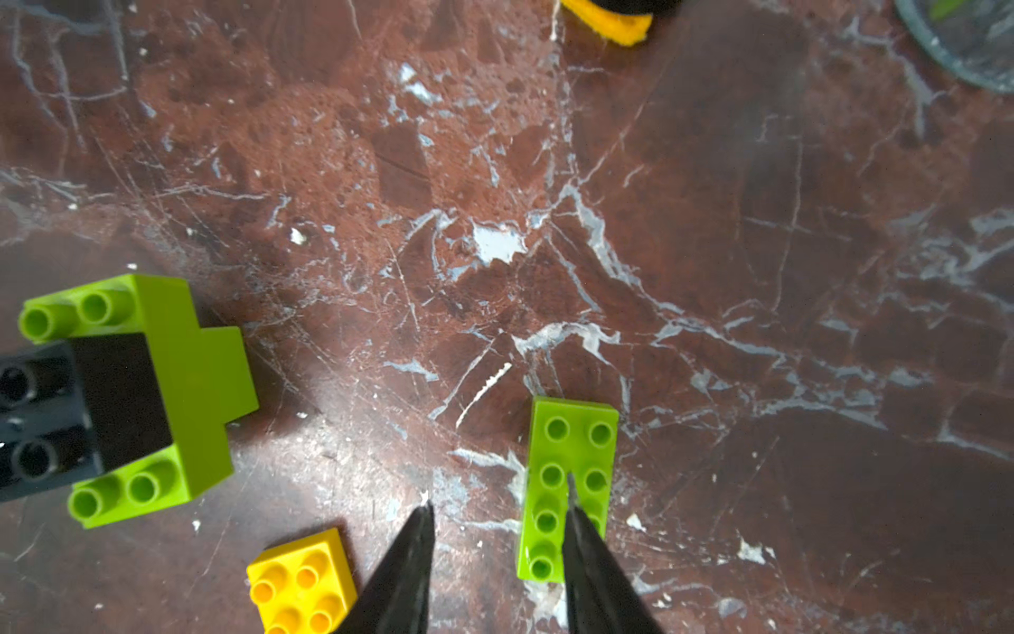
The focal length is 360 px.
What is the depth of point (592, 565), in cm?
7.2
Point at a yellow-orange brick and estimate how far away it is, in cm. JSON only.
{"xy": [301, 577], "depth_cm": 13.3}
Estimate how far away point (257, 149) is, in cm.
13.9
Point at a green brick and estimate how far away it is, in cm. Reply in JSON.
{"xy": [572, 445], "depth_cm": 13.3}
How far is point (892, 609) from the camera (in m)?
0.149
